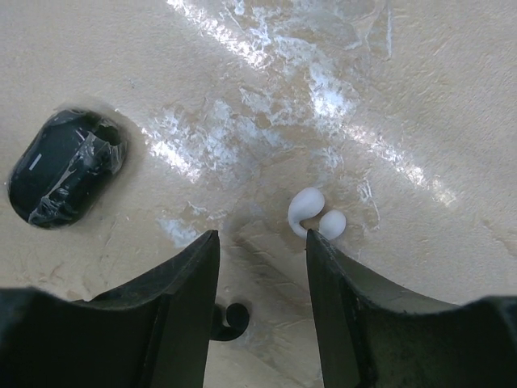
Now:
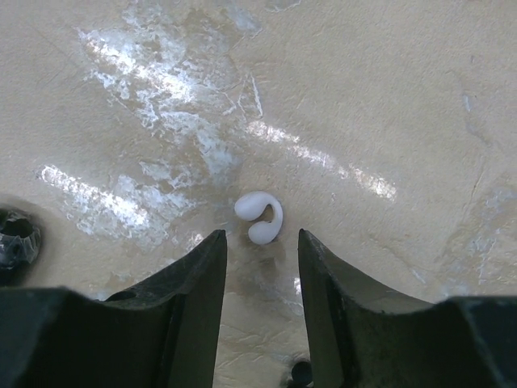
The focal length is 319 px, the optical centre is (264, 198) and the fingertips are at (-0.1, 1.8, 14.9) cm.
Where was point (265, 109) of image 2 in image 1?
[395, 50]
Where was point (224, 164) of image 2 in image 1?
[333, 107]
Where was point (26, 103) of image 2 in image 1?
[136, 5]
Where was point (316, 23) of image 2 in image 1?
out of view
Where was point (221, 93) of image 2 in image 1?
[348, 23]
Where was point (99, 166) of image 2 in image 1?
[197, 86]
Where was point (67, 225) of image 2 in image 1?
[153, 143]
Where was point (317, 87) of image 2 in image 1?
[465, 32]
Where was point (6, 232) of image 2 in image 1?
[98, 135]
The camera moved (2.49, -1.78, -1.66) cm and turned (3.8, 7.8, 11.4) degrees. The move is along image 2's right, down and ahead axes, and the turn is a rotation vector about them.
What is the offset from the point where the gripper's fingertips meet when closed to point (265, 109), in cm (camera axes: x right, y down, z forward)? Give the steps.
In image 1: (395, 50)
Lens distortion: small
Without the rotation = (395, 50) rotated by (-3.8, -7.8, -11.4) degrees = (317, 63)
Parallax in x = 317 - 265 = 52 px
Pixels from centre = 317 - 264 = 53 px
Depth = (focal length * move right - pixels from centre * move ahead) / parallax = (319 * 2.49 - 53 * (-1.66)) / 52 = (794.31 - (-87.98)) / 52 = 882.29 / 52 = 17.0 cm
Right of the camera = (x - centre x) * depth / focal length = (265 - 264) * 17.0 / 319 = 0.1 cm
Down from the camera = (y - centre y) * depth / focal length = (109 - 198) * 17.0 / 319 = -4.7 cm
Offset = (right, down, depth) - fingertips = (0.1, -4.7, 17.0) - (-0.1, 1.8, 14.9) = (0.2, -6.5, 2.1) cm
Between the fingers? no
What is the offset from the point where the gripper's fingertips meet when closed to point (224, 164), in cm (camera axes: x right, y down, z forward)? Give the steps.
In image 1: (333, 107)
Lens distortion: small
Without the rotation = (333, 107) rotated by (-3.8, -7.8, -11.4) degrees = (272, 123)
Parallax in x = 272 - 224 = 48 px
Pixels from centre = 272 - 264 = 8 px
Depth = (focal length * move right - pixels from centre * move ahead) / parallax = (319 * 2.49 - 8 * (-1.66)) / 48 = (794.31 - (-13.28)) / 48 = 807.59 / 48 = 16.8 cm
Right of the camera = (x - centre x) * depth / focal length = (224 - 264) * 16.8 / 319 = -2.1 cm
Down from the camera = (y - centre y) * depth / focal length = (164 - 198) * 16.8 / 319 = -1.8 cm
Offset = (right, down, depth) - fingertips = (-2.1, -1.8, 16.8) - (-0.1, 1.8, 14.9) = (-2.0, -3.6, 1.9) cm
Between the fingers? no
